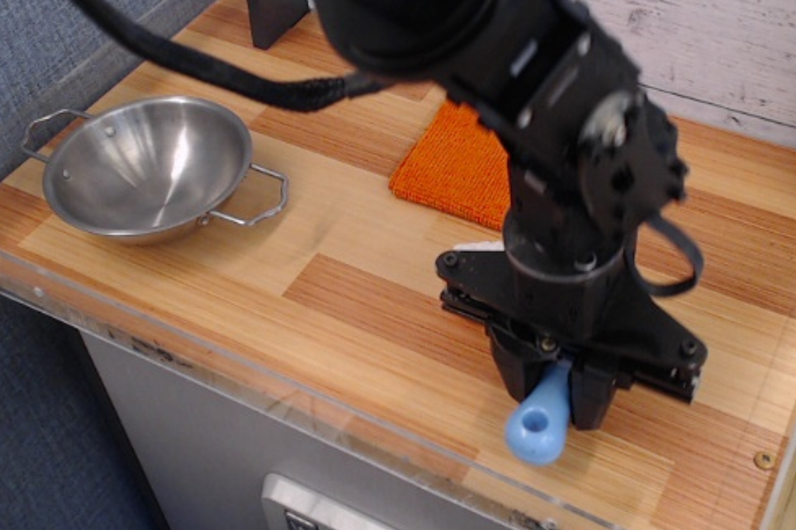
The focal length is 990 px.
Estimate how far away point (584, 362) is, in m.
0.357
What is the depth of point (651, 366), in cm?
35.3
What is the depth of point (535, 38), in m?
0.225
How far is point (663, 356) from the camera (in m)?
0.335
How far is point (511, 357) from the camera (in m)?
0.371
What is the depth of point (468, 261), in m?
0.366
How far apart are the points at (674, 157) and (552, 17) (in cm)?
8.9
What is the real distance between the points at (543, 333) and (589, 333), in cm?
1.6
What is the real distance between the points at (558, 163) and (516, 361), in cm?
13.4
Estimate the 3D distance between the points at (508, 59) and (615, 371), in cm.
16.1
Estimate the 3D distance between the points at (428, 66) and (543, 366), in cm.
23.4
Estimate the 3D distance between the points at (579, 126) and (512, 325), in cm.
13.3
